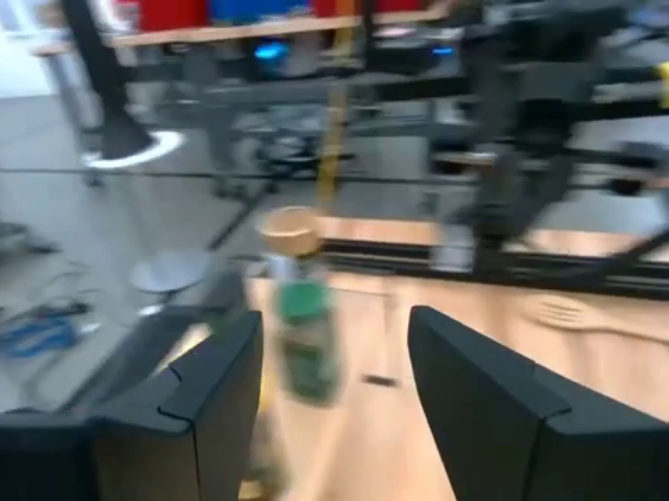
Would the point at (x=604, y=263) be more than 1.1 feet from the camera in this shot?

Yep

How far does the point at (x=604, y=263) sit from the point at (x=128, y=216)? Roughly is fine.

Around 9 feet

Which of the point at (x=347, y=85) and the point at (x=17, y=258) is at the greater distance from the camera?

The point at (x=17, y=258)

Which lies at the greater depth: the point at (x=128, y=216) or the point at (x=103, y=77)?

The point at (x=128, y=216)

